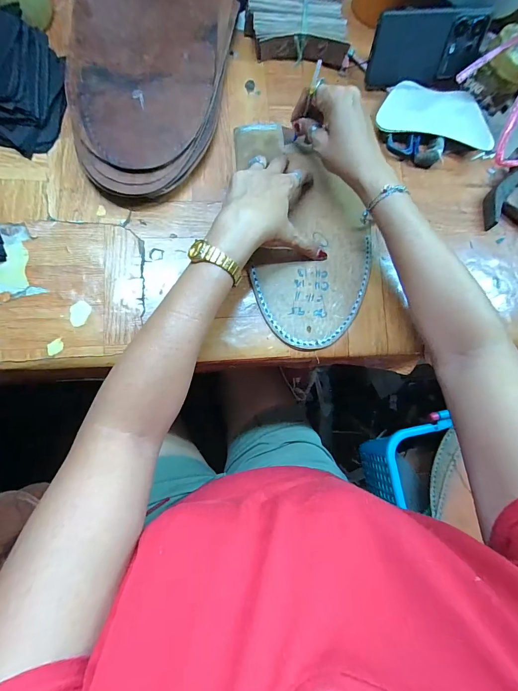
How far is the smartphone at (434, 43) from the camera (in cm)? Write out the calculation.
Opposite edges: (370, 50), (480, 46)
Real size across the line of sight ≈ 15.0 cm
Size in the image = √((480 - 370)² + (50 - 46)²) = 110 px
Focal length ≈ 340 px
Depth = focal length · real size / size in the image = 340 · 15.0 / 110 = 46.4 cm
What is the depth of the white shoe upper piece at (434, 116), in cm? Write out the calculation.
Opposite edges: (375, 115), (493, 137)
Real size across the line of sight ≈ 16.7 cm
Size in the image = √((493 - 375)² + (137 - 115)²) = 120 px
Depth = focal length · real size / size in the image = 340 · 16.7 / 120 = 47.3 cm
